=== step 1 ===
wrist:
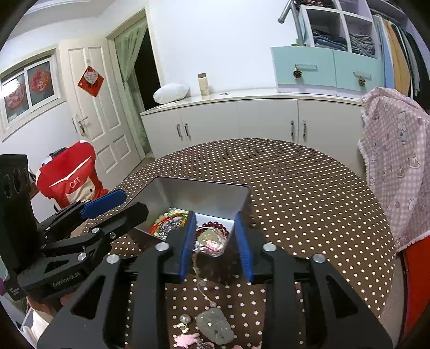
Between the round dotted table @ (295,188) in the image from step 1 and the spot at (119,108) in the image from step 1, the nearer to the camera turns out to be the round dotted table @ (295,188) in the image from step 1.
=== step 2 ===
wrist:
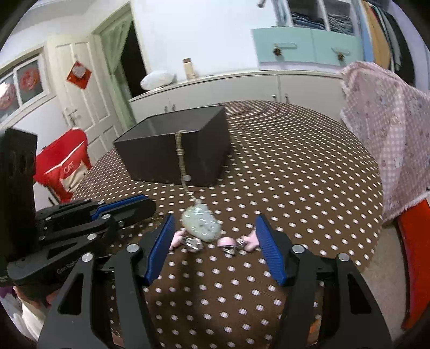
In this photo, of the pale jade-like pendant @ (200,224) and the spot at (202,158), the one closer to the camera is the pale jade-like pendant @ (200,224).
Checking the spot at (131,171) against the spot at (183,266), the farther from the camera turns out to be the spot at (131,171).
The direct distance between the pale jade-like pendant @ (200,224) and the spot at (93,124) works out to 207 centimeters.
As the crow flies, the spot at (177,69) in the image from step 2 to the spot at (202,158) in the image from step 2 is 155 centimeters.
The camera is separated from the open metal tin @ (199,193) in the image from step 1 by 22 centimeters.
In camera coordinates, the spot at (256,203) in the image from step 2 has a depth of 15 centimeters.
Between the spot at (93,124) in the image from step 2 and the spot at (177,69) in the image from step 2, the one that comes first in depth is the spot at (177,69) in the image from step 2.
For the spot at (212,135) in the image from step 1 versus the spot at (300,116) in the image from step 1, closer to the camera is the spot at (300,116) in the image from step 1.
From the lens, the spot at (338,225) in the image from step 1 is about 17 centimeters away.
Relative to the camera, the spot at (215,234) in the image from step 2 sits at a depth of 13 centimeters.
